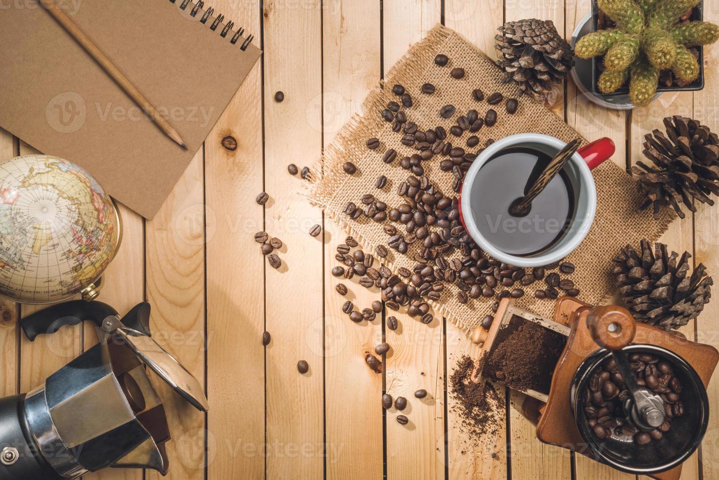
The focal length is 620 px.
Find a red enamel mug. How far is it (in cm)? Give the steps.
Position in the image: (579, 191)
Endpoints: (465, 228), (613, 152)
Size in pixels = sqrt((613 - 465)^2 + (228 - 152)^2) = 166 px
True size: about 10.3 cm
Depth = focal length * true size / size in pixels = 620 * 10.3 / 166 = 38.5 cm
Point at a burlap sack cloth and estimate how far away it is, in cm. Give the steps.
Position in the image: (424, 114)
Endpoints: (355, 117), (651, 241)
Size in pixels = sqrt((651 - 355)^2 + (241 - 117)^2) = 321 px
True size: about 22.7 cm
Depth = focal length * true size / size in pixels = 620 * 22.7 / 321 = 43.8 cm
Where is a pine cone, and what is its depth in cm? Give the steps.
Position in the image: (660, 285)
Endpoints: (613, 259), (703, 308)
Size in pixels = sqrt((703 - 613)^2 + (308 - 259)^2) = 102 px
True size: about 6.8 cm
Depth = focal length * true size / size in pixels = 620 * 6.8 / 102 = 41.3 cm
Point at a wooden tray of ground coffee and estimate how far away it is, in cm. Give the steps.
Position in the image: (521, 350)
Endpoints: (513, 300), (520, 391)
Size in pixels = sqrt((520 - 513)^2 + (391 - 300)^2) = 91 px
True size: about 5.9 cm
Depth = focal length * true size / size in pixels = 620 * 5.9 / 91 = 40.2 cm
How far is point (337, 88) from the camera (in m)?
0.442
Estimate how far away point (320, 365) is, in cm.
44.0
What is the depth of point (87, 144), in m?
0.426
